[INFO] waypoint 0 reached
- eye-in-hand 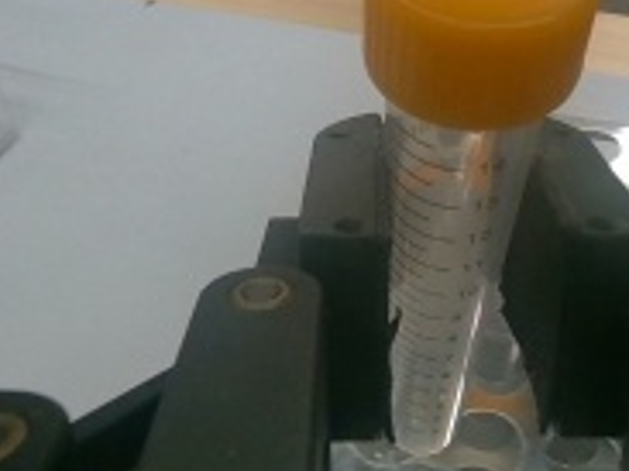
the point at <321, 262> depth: 80 millimetres
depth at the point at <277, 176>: 353 millimetres
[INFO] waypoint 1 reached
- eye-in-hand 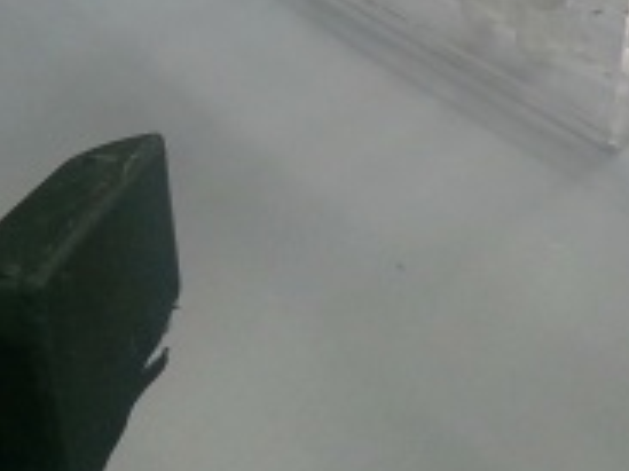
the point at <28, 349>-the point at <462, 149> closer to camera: the point at <28, 349>
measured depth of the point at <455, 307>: 205 millimetres
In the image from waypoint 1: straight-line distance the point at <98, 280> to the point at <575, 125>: 186 millimetres
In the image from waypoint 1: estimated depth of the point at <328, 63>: 266 millimetres
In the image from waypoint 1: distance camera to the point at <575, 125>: 230 millimetres
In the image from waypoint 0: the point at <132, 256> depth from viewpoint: 324 millimetres
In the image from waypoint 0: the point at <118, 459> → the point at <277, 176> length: 285 millimetres
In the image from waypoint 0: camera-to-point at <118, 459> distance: 72 millimetres
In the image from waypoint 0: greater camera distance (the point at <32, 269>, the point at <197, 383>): the point at <32, 269>
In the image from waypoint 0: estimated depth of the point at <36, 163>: 367 millimetres
